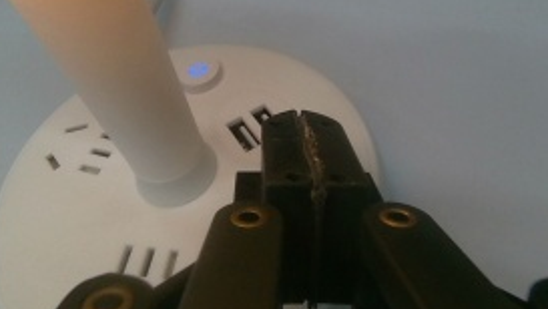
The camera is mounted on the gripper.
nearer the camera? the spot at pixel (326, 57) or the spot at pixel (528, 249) I'd say the spot at pixel (528, 249).
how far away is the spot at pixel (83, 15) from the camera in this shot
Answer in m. 0.071 m.
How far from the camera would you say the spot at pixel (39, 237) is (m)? It's about 0.121 m away.
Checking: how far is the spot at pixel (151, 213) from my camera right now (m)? It's about 0.120 m away.
